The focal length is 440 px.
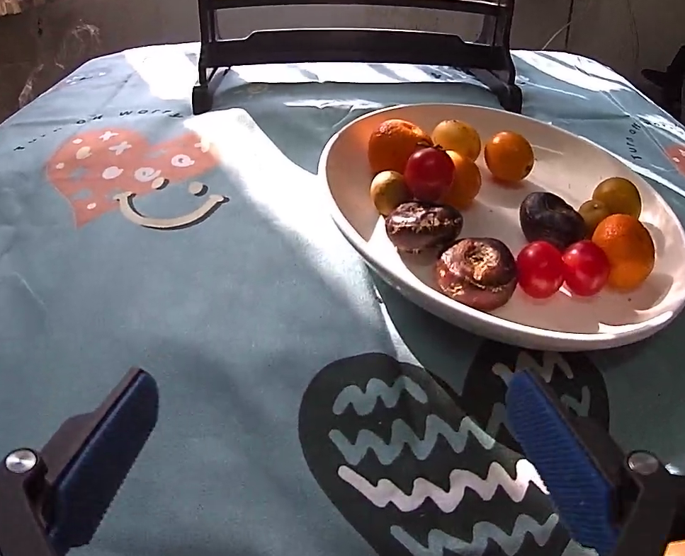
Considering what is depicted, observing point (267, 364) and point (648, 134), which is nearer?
point (267, 364)

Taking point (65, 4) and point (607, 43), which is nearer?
point (65, 4)

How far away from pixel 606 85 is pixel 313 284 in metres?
0.57

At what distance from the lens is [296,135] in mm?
352

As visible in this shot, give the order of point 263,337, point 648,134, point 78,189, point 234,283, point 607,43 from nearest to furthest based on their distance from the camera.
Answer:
point 263,337
point 234,283
point 78,189
point 648,134
point 607,43

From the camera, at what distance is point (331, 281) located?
9.21 inches

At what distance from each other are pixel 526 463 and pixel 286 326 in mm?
130

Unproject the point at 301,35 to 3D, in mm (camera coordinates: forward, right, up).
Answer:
(431, -45, 271)

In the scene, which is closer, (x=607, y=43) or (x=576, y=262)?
(x=576, y=262)

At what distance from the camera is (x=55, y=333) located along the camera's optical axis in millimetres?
192

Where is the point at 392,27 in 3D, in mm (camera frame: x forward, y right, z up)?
(964, 130, 630)

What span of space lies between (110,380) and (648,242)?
0.981ft

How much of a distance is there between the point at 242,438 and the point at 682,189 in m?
0.41

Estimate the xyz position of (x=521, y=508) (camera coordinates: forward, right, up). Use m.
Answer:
(0.149, 0.073, -0.095)

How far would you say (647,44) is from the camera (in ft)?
3.16

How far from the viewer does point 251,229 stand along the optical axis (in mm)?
265

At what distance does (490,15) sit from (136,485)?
54.2cm

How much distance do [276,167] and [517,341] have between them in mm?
218

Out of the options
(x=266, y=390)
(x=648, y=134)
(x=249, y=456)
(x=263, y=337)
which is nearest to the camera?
(x=249, y=456)

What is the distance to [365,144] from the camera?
0.30 m

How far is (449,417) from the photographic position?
0.18 m

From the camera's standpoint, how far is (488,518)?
14.7cm

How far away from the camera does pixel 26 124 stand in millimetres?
358
